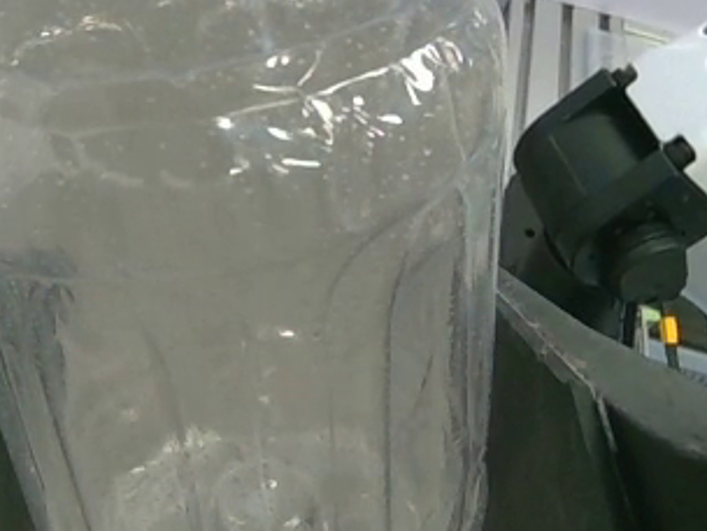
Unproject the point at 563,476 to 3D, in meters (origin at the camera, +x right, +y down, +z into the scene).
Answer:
(0.021, 0.021, 0.099)

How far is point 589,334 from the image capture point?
113mm

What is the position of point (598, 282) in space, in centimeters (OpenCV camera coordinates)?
(11.0, 0.7, 42.6)

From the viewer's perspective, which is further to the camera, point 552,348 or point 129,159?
point 552,348

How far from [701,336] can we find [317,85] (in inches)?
19.73

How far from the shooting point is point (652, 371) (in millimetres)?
101

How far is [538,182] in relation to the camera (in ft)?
1.407

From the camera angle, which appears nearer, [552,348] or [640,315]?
[552,348]

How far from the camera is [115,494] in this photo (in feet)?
0.322

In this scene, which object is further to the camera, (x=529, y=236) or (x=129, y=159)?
(x=529, y=236)

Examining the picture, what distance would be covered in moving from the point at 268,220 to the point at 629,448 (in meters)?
0.037

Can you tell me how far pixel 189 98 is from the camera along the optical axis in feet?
0.268

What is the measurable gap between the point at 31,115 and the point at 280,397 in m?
0.037

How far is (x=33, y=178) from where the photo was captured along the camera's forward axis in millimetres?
82

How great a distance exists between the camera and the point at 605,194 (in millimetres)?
398

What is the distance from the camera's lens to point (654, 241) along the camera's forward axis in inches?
15.72

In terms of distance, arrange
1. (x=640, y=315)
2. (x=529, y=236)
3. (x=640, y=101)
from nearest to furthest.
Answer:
(x=640, y=101), (x=529, y=236), (x=640, y=315)

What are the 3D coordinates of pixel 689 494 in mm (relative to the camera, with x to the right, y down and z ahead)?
(25, 17, 71)

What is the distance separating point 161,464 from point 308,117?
40 millimetres

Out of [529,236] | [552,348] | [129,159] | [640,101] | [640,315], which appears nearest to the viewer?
[129,159]

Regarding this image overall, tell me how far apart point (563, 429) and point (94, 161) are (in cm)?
5.5

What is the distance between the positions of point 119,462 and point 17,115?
0.038 metres

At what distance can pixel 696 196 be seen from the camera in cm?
39.5
